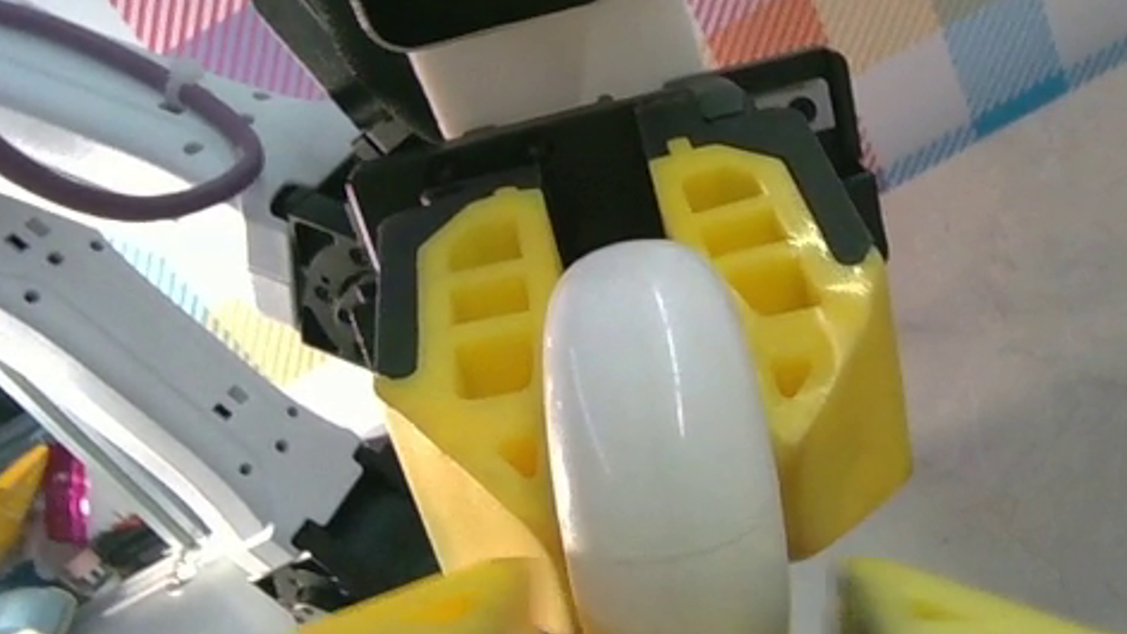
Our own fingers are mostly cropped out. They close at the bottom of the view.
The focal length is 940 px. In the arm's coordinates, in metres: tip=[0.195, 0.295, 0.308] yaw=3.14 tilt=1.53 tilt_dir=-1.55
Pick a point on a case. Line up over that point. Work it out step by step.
Case: at (659, 467)
Going straight down, the gripper lands at: (685, 609)
Offset right in the image ~ 0.004 m
Offset up in the image ~ 0.002 m
Image right, in the arm's axes = (cos(yaw), sin(yaw)) = (cos(3.14), sin(3.14)) = (-1.000, 0.002)
Image up, in the arm's axes = (-sin(yaw), cos(yaw)) = (-0.002, -1.000)
Move = offset right * image right + offset up * image up = 0.004 * (-1.000, 0.002) + 0.002 * (-0.002, -1.000) = (-0.004, -0.002) m
New position = tip + move = (0.195, 0.295) + (-0.004, -0.002) = (0.191, 0.293) m
Length of the move = sqrt((-0.004)**2 + (-0.002)**2) = 0.004 m
Already lined up (within 0.02 m)? 0.004 < 0.02, so yes
